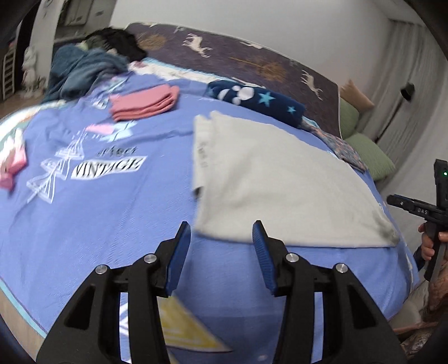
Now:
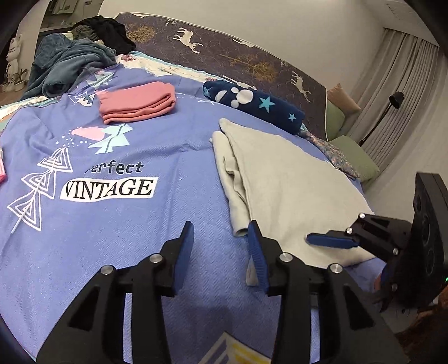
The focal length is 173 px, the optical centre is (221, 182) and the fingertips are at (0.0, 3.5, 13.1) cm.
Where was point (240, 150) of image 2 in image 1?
[225, 136]
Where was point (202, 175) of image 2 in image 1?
[181, 153]
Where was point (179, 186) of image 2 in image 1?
[160, 161]
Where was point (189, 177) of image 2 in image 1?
[170, 154]
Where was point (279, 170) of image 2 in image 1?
[268, 156]
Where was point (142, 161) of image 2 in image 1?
[136, 145]
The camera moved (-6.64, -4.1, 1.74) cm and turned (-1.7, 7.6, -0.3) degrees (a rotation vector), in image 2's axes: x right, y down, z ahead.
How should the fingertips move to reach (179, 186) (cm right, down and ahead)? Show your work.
Match in image 1: (160, 161)
Lens distortion: too large to triangulate
Estimated depth ≈ 19.8 cm
Right of the camera ≈ -5.0 cm
Down from the camera ≈ 0.5 cm
Offset = (right, down, depth) − fingertips = (-5.0, 0.5, 19.8) − (0.0, 3.5, 13.1) = (-5.0, -3.0, 6.7) cm
Between the fingers? no
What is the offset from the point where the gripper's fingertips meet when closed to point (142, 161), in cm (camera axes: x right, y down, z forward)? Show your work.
Match in image 1: (136, 145)
Lens distortion: too large to triangulate
Estimated depth ≈ 23.0 cm
Right of the camera ≈ -11.5 cm
Down from the camera ≈ -3.0 cm
Offset = (right, down, depth) − fingertips = (-11.5, -3.0, 23.0) − (0.0, 3.5, 13.1) = (-11.5, -6.5, 9.9) cm
Between the fingers? no
